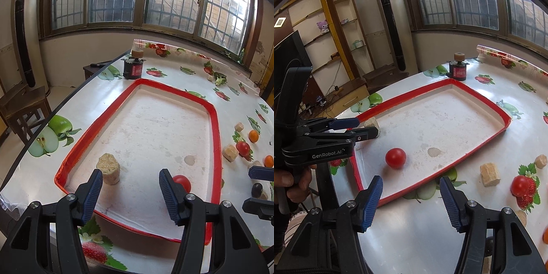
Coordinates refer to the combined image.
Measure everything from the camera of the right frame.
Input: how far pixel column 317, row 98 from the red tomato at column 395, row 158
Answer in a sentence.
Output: It's about 1847 millimetres.
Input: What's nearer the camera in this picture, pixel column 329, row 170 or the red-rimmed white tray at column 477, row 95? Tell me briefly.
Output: Looks like pixel column 329, row 170.
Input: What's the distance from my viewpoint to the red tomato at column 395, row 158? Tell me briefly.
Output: Depth: 192 millimetres.
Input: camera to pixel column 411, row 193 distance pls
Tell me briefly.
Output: 180 millimetres, roughly.
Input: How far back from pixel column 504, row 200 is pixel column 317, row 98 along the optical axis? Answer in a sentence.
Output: Pixel column 317, row 98 is farther by 1260 millimetres.
